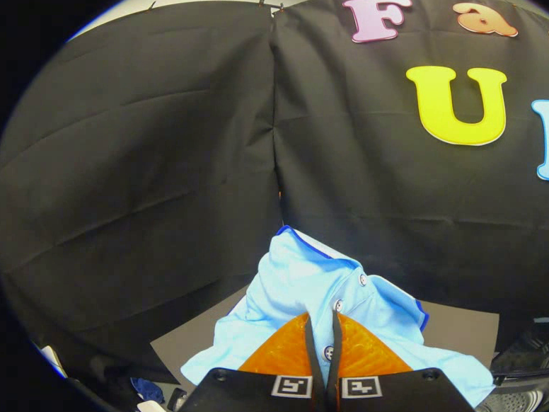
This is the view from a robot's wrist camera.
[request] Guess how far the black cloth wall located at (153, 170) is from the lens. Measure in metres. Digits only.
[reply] 0.612
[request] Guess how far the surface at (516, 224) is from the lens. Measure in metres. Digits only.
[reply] 0.395
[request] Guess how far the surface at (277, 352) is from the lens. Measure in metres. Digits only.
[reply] 0.085
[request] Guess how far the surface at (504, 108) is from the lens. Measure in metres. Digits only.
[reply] 0.336
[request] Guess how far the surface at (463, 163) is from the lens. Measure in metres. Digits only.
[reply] 0.501
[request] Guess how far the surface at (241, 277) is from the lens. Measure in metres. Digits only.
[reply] 0.853
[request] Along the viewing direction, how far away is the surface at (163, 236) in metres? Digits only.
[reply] 0.670
